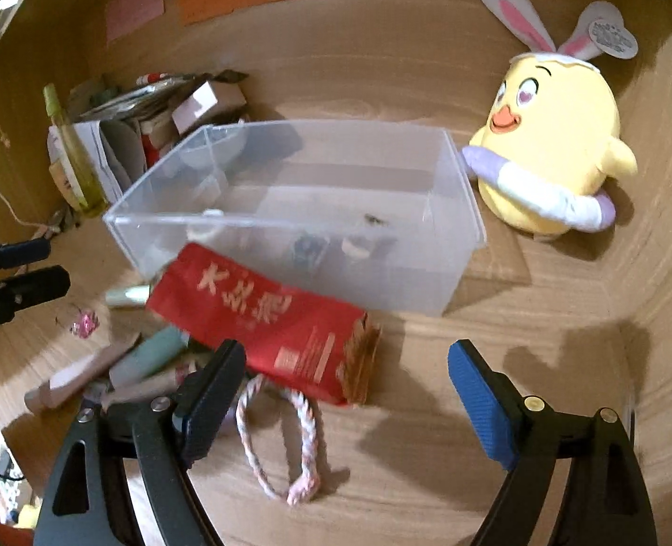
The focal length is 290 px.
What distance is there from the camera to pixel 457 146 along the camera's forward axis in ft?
1.048

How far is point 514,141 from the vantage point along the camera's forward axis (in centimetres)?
18.1

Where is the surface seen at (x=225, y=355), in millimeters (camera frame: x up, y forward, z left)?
(-28, 92, 38)

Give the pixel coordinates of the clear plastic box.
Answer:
(445, 219)

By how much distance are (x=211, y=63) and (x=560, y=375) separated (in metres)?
0.508

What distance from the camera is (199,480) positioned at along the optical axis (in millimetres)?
121

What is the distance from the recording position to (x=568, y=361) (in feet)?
0.500

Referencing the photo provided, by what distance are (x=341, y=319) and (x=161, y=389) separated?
0.122 metres

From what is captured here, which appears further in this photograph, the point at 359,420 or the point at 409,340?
the point at 409,340

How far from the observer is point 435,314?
0.626 ft

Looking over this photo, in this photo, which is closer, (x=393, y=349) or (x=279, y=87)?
(x=393, y=349)

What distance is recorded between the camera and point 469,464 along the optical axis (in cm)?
12.2

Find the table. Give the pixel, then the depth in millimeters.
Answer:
(445, 450), 130 millimeters

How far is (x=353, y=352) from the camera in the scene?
15.2 cm

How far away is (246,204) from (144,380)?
0.666ft

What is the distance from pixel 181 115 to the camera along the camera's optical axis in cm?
28.7

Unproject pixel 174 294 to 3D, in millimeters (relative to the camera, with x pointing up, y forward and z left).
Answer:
(-12, 150, 93)

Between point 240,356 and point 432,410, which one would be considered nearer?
point 240,356

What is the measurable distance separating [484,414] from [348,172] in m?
0.262
